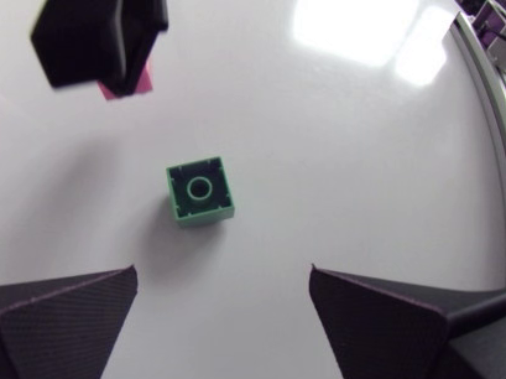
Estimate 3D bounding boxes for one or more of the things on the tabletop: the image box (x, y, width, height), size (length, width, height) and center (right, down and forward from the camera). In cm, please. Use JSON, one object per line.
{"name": "green toy block", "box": [167, 157, 68, 71], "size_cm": [3.5, 3.3, 2.3], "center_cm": [-3.0, 0.4, 15.6]}

